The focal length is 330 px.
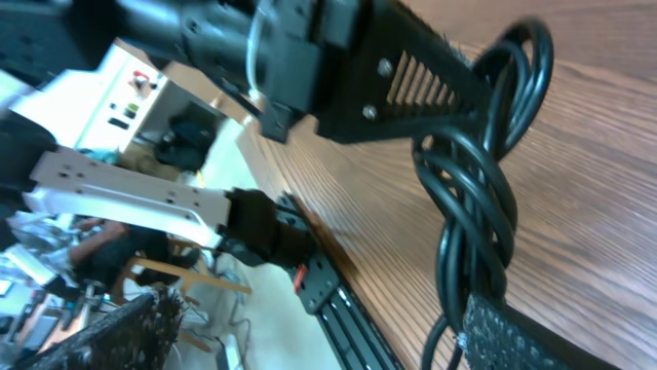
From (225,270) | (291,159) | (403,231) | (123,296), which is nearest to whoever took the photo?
(403,231)

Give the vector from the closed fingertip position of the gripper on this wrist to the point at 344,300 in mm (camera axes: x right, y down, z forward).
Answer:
(24, 115, 332)

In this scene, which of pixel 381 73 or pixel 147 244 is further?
pixel 147 244

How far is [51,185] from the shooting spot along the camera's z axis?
32.7 cm

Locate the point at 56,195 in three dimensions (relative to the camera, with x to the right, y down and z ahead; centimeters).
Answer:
(-26.7, 1.3, 32.8)

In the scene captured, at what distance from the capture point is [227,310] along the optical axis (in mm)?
2106

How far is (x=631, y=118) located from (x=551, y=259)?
0.487ft

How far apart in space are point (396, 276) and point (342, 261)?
9.7 centimetres

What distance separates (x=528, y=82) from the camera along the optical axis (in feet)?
0.413

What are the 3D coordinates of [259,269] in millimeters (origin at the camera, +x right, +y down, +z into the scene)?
(-407, 528, 2034)

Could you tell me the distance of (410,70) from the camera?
15.7 cm

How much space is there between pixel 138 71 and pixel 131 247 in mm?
2447

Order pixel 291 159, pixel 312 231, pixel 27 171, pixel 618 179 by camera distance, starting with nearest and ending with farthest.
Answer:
pixel 618 179, pixel 27 171, pixel 312 231, pixel 291 159

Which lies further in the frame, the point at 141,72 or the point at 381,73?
the point at 141,72

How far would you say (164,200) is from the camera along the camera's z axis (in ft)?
1.238

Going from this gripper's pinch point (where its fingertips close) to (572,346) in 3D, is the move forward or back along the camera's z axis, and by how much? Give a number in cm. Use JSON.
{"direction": "back", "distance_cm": 3.1}

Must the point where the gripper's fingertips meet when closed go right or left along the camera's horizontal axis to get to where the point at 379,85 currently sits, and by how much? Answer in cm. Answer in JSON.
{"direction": "right", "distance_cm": 2.4}

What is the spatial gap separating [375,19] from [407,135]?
0.182 ft

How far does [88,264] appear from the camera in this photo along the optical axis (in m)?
1.611

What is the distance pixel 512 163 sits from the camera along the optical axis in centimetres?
36.4

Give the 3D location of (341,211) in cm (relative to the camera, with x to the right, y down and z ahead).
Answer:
(2.5, 4.4, 52.9)

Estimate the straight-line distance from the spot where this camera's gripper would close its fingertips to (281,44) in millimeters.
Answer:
95

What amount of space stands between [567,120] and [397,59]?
0.293 meters

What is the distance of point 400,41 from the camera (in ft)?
0.459

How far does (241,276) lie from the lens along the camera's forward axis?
7.044ft

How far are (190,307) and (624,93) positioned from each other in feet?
8.195
